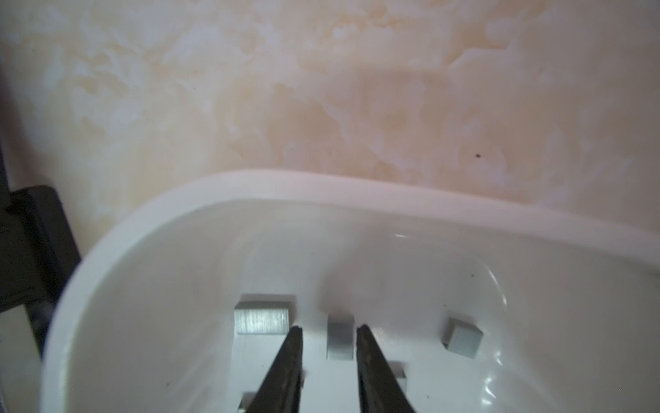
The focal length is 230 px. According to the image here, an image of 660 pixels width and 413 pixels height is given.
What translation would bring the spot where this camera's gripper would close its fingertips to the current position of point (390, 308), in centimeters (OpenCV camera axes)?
(3.1, -0.4, 1.7)

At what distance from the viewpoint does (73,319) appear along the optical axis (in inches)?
1.90

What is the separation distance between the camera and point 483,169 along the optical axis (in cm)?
10.8

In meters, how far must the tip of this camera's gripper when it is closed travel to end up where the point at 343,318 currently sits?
0.020

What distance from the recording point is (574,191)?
108 millimetres

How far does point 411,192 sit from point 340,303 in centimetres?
8.2

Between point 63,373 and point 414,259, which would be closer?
point 63,373

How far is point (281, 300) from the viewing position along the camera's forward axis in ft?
0.368

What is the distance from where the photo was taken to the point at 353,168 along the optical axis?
109 millimetres

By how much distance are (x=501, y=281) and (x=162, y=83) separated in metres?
0.180

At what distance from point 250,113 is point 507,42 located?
0.119 m

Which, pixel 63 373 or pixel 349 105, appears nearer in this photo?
pixel 63 373

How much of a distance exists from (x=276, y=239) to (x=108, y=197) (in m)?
0.085

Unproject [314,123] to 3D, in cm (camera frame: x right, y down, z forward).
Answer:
(-0.6, -3.6, 10.7)

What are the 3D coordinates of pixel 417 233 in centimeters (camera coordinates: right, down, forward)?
(4.2, 1.2, 10.7)

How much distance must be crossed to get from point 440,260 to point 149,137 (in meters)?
0.147

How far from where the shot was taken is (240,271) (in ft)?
0.368

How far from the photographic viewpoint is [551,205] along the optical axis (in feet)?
0.356

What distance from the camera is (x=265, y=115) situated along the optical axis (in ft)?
0.353

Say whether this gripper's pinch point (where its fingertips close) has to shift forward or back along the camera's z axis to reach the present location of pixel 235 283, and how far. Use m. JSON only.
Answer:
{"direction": "forward", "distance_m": 0.019}

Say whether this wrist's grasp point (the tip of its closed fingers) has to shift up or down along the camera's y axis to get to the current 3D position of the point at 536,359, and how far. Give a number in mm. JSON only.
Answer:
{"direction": "down", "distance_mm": 18}

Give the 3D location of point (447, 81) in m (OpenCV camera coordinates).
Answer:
(0.054, -0.053, 0.105)

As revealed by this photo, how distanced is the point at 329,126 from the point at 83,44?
118 mm

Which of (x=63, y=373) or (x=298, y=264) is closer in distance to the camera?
(x=63, y=373)

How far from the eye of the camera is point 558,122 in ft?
0.346
